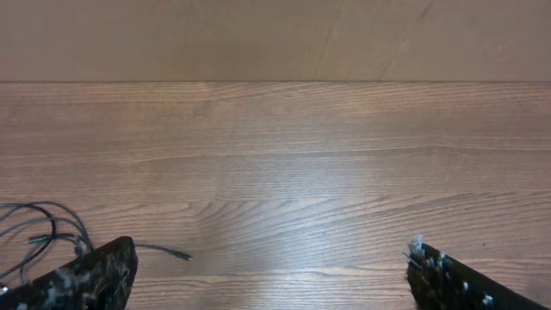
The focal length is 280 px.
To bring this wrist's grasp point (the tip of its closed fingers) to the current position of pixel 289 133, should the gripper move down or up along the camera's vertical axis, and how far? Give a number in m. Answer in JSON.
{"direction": "up", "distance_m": 0.079}

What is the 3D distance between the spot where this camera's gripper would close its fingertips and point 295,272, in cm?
41.8

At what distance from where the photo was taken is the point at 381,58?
21.73 inches

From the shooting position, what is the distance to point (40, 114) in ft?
1.777

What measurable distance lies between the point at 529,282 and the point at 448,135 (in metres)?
0.299

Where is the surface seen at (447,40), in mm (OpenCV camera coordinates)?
(316, -214, 512)

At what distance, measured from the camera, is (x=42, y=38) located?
1.517ft

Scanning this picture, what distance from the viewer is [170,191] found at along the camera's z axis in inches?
20.01

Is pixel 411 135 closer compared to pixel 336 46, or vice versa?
pixel 336 46

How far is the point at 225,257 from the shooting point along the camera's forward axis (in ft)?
1.565

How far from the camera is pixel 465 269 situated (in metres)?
0.072

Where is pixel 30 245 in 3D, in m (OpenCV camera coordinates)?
(-0.410, 0.150, 0.462)

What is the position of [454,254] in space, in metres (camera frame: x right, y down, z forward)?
(0.325, 0.180, 0.506)

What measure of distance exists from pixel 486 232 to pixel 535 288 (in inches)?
4.56

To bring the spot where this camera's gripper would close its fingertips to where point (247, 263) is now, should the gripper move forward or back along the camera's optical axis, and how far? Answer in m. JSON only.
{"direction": "forward", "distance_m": 0.382}

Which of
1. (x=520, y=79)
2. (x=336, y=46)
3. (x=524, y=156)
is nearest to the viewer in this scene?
(x=336, y=46)

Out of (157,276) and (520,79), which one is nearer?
(157,276)

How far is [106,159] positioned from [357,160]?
0.481 metres

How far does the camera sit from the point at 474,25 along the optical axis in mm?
481

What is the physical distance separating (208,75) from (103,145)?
0.800 feet

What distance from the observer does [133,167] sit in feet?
1.702

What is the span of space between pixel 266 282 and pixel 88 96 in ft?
1.642

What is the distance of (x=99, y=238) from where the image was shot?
473 mm

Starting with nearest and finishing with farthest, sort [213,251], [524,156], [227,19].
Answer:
[227,19]
[213,251]
[524,156]

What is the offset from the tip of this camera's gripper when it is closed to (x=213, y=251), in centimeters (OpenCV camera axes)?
(-10.6, 13.0, 38.4)

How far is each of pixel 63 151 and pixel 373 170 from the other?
59.2 centimetres

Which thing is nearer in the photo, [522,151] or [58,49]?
[58,49]
